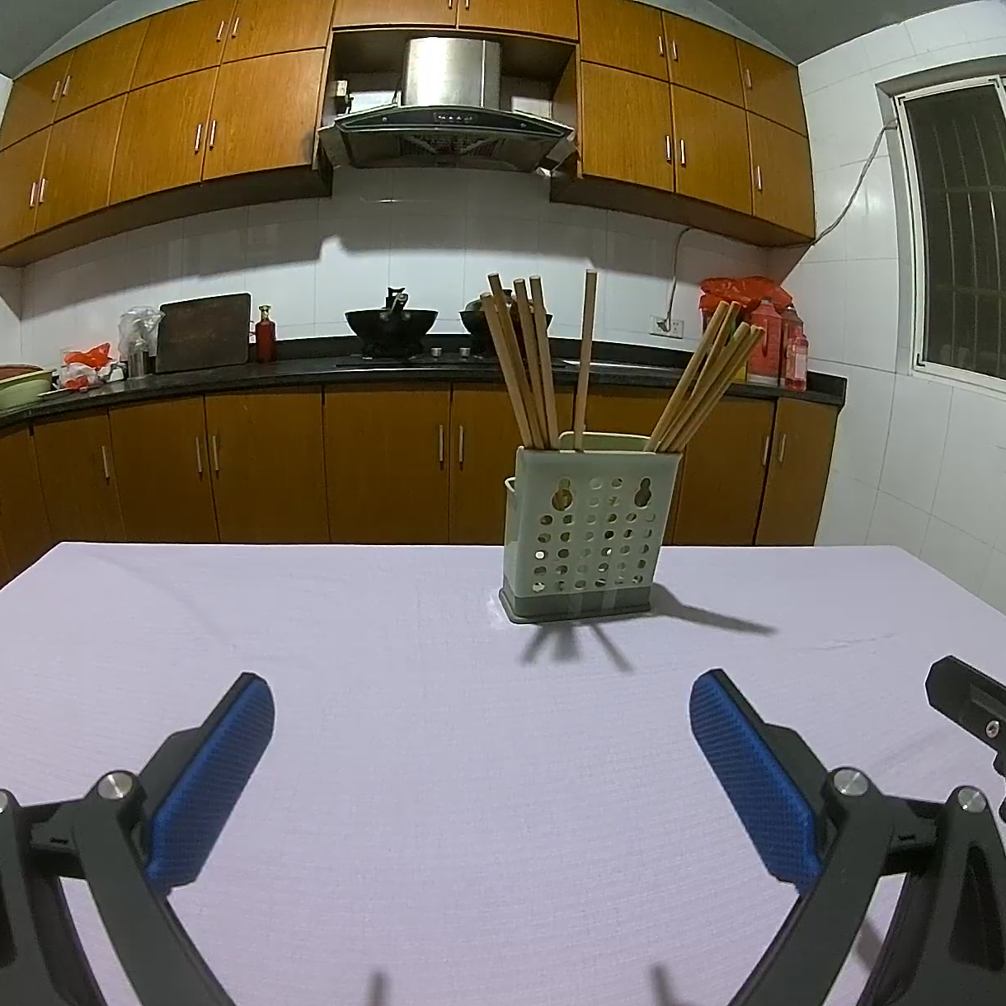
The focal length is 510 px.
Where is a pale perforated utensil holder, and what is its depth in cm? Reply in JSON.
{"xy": [584, 523], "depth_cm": 39.1}
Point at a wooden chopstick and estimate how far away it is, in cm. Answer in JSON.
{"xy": [547, 366], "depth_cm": 31.7}
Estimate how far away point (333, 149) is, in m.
1.374
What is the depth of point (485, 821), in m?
0.229
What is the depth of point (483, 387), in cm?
147.7
